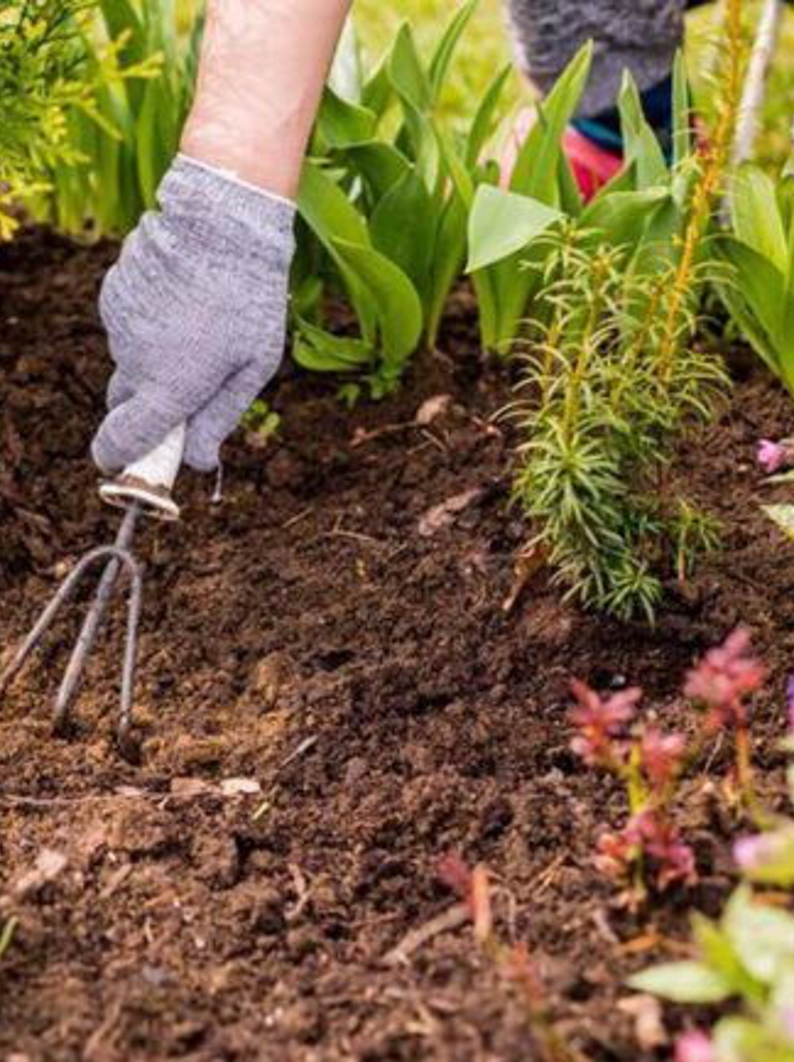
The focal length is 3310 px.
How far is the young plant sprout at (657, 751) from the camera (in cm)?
148.4
